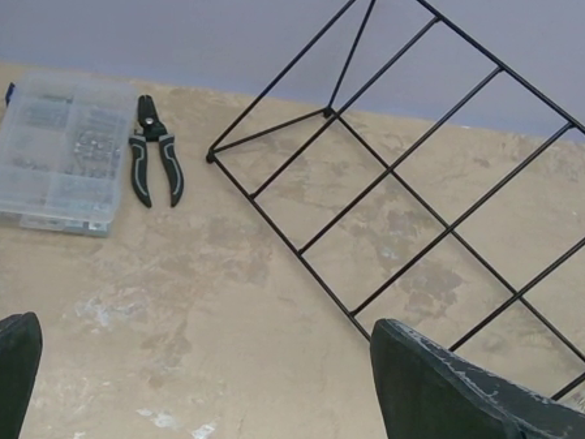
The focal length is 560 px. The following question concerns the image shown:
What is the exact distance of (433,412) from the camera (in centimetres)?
10.6

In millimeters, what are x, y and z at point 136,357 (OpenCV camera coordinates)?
(-146, 129, 508)

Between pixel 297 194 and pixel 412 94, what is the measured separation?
0.822 ft

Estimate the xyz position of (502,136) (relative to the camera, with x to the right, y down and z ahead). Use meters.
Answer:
(0.301, -0.120, 0.853)

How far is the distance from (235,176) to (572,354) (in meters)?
0.427

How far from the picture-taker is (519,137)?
863mm

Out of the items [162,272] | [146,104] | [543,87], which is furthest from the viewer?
[543,87]

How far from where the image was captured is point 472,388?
0.096m

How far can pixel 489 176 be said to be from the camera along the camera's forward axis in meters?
0.792

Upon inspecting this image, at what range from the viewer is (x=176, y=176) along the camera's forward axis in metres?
0.636

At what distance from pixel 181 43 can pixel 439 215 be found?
39.1 cm

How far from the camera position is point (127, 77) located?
73.6cm

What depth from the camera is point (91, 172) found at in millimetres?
578

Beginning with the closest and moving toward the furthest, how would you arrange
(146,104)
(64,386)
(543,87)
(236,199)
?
(64,386) → (236,199) → (146,104) → (543,87)

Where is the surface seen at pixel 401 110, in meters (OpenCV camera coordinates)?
(0.153, -0.155, 0.826)

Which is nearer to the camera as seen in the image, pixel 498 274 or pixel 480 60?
pixel 498 274

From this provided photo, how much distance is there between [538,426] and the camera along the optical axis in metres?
0.080

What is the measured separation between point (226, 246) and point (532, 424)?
53.8 cm

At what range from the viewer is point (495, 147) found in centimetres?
83.5

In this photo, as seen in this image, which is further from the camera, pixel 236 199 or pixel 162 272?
pixel 236 199

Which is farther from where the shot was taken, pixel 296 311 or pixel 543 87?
pixel 543 87

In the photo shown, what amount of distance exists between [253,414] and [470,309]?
0.928 ft

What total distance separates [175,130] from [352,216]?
0.242m
